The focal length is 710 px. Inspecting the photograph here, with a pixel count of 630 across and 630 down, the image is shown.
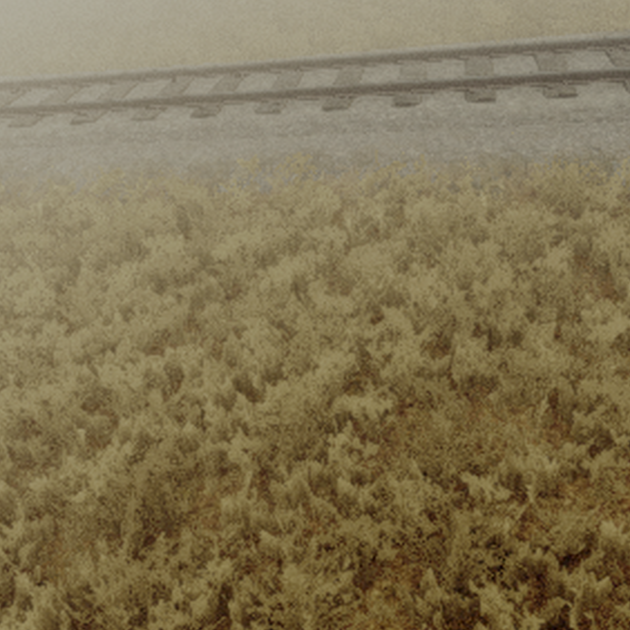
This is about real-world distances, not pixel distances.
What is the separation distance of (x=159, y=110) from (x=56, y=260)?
3.93 meters

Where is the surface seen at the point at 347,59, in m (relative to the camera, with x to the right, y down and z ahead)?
(0.54, -4.56, 12.16)

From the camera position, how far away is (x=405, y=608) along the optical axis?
4995 mm

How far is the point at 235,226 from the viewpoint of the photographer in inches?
344

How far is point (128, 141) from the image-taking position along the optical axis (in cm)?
1108

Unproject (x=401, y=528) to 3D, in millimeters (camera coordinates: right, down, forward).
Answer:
(539, 1354, 4977)

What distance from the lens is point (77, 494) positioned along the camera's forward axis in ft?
18.3

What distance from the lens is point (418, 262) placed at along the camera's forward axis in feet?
26.0

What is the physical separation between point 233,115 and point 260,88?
1265mm

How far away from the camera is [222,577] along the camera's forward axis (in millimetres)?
5091

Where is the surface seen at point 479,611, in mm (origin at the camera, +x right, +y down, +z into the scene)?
(1035, 1865, 5018)

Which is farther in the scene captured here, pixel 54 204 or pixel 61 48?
pixel 61 48

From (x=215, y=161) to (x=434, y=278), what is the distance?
4378mm

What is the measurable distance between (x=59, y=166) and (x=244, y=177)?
10.2 feet

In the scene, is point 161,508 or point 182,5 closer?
point 161,508

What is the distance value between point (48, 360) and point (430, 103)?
653cm

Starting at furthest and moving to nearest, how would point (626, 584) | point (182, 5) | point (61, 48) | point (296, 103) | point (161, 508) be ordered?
1. point (182, 5)
2. point (61, 48)
3. point (296, 103)
4. point (161, 508)
5. point (626, 584)

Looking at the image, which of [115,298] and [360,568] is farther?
[115,298]

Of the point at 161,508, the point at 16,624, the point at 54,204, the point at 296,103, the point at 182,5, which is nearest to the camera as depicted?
the point at 16,624

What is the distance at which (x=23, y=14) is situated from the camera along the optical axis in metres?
22.1

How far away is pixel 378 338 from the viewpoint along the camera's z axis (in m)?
7.14

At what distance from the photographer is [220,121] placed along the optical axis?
10967mm

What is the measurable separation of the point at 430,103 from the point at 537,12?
5.76 metres
